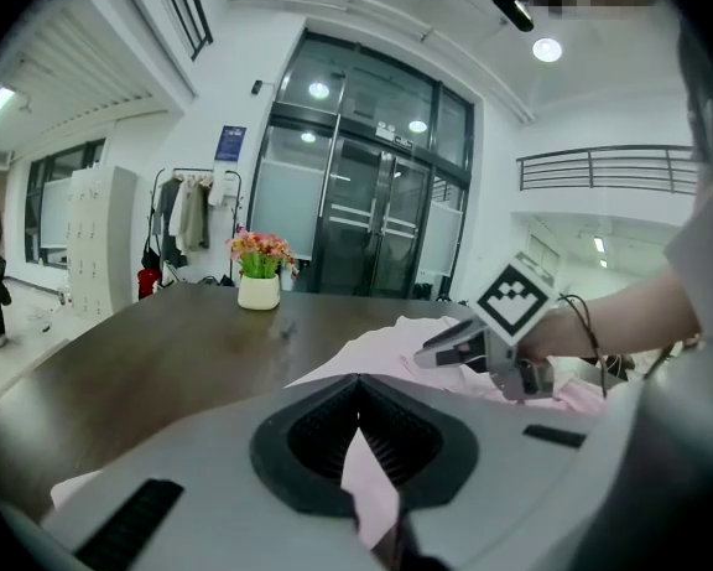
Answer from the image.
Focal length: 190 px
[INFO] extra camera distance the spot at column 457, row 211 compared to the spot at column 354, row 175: 0.73 m
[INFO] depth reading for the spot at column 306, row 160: 2.21 m
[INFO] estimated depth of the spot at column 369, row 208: 2.61 m
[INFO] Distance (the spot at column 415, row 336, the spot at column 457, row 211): 3.58 m
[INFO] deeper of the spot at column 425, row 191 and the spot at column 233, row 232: the spot at column 425, row 191
